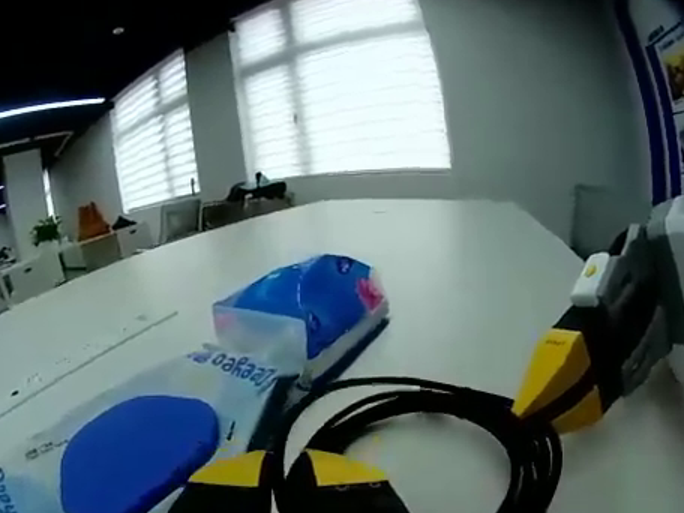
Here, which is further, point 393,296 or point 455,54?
point 455,54

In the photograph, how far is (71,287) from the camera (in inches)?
22.63

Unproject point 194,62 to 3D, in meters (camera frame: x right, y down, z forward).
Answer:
(-1.573, -2.351, 2.907)

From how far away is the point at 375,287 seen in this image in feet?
0.999

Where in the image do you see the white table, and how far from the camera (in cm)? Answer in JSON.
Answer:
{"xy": [465, 269], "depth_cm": 45.7}

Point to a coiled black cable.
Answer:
(480, 419)

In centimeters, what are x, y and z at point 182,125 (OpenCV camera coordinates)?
(-181.3, -164.4, 322.3)

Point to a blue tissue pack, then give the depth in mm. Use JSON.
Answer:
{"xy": [308, 300], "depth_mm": 227}

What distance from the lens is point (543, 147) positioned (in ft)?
5.649

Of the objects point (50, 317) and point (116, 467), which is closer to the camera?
point (116, 467)

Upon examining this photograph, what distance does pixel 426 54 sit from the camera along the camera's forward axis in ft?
6.438

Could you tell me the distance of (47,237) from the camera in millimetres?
2635

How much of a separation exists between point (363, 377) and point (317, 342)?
46 mm

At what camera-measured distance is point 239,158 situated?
2.966 m

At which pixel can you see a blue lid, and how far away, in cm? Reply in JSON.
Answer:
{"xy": [128, 455], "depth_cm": 11.6}

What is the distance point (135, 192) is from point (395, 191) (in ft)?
12.131

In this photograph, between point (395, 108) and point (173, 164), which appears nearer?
point (395, 108)

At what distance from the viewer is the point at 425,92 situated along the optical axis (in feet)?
6.764

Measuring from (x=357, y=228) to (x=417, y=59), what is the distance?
1921 mm

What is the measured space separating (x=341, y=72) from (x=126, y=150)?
3.460 m

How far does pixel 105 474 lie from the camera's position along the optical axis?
100 millimetres
